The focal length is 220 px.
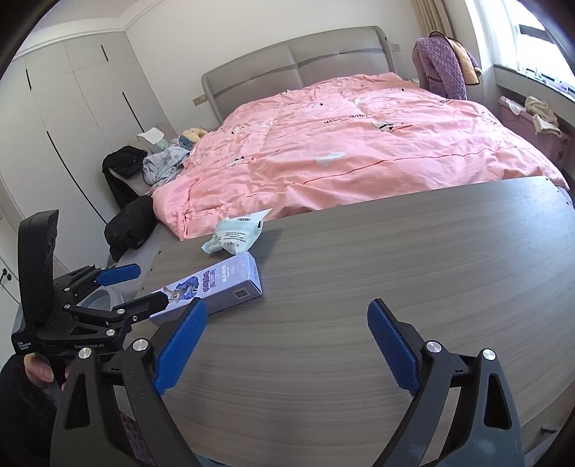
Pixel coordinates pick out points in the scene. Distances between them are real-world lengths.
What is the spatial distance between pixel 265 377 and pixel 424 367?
152 mm

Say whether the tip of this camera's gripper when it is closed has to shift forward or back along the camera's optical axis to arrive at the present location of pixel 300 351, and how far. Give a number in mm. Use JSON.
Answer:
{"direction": "forward", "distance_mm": 51}

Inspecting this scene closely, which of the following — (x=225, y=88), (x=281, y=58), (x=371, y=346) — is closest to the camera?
(x=371, y=346)

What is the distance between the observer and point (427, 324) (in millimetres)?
154

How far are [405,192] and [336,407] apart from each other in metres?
0.424

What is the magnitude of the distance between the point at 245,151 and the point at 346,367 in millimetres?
895

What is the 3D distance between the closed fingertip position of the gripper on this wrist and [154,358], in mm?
84

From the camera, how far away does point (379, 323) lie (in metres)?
0.096

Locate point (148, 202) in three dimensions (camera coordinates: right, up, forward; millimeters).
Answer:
(-587, 159, 782)

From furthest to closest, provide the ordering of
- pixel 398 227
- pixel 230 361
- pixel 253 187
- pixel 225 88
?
pixel 225 88, pixel 253 187, pixel 398 227, pixel 230 361

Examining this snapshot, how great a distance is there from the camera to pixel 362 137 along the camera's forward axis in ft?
2.059

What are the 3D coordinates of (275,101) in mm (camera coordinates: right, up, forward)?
(-109, 1191, 1627)

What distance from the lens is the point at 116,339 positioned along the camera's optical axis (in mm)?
106

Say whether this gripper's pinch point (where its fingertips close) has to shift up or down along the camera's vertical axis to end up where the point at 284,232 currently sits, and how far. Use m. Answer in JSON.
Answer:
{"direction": "up", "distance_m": 0.047}

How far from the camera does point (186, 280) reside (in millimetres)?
247

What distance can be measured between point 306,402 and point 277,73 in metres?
2.277

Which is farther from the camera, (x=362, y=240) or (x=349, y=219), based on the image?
(x=349, y=219)

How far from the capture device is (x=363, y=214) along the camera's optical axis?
0.274 meters

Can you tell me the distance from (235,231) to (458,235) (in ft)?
0.907

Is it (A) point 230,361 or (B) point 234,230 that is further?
(B) point 234,230

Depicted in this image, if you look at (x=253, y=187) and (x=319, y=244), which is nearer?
(x=319, y=244)

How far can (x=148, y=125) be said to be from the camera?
1.801 metres

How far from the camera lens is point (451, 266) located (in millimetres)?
179

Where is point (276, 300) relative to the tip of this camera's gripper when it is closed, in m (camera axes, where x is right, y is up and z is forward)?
(-0.013, -0.027, 0.097)

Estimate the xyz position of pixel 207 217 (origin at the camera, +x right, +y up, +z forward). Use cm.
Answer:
(-23.5, 6.8, 61.5)

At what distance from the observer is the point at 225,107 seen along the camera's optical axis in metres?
1.909

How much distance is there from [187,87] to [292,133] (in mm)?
2000
